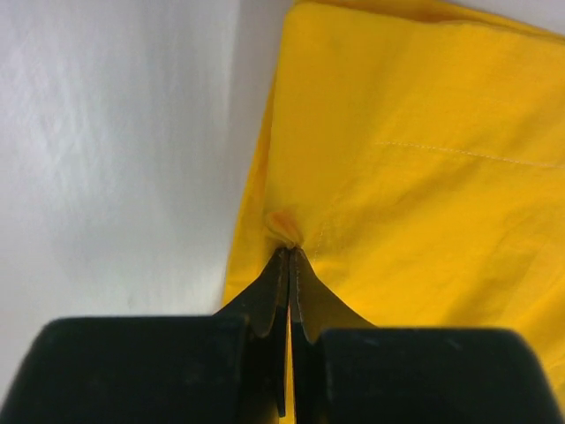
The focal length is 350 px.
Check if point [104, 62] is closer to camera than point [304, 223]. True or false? true
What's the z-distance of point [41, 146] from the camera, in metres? 0.109 m
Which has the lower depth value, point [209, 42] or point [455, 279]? point [209, 42]
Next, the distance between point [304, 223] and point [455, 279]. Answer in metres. 0.088 m
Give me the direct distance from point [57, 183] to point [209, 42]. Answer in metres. 0.070 m
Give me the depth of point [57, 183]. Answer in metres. 0.117 m
